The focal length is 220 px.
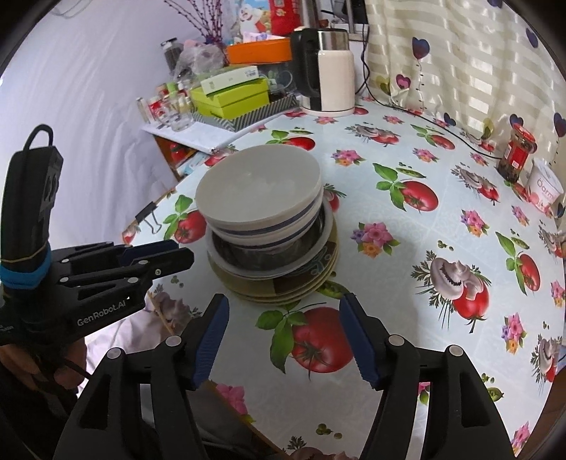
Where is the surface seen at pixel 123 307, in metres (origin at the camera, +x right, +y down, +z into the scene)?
(-0.086, 0.037, 0.091)

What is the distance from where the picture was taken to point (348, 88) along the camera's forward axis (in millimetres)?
417

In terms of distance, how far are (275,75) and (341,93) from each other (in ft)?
0.90

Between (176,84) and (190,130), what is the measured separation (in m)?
0.38

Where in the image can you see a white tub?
(547,188)

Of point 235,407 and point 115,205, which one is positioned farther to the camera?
point 115,205

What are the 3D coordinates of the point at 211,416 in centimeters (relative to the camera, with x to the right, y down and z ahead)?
(-7.0, 17.3, 15.3)

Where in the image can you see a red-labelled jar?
(517, 156)

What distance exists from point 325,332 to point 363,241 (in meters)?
0.12

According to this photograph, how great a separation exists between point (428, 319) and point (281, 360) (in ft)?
0.52

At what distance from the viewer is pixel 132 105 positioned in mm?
696

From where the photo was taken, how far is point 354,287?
0.22 meters

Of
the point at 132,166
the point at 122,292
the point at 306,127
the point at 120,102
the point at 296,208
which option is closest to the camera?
the point at 122,292

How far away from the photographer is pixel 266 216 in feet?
0.48

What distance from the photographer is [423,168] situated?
1.034 feet

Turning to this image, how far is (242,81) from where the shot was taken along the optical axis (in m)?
0.44

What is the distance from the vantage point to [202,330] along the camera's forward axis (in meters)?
0.08

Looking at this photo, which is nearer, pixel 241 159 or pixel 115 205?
pixel 241 159

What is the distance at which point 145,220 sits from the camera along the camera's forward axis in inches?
13.64
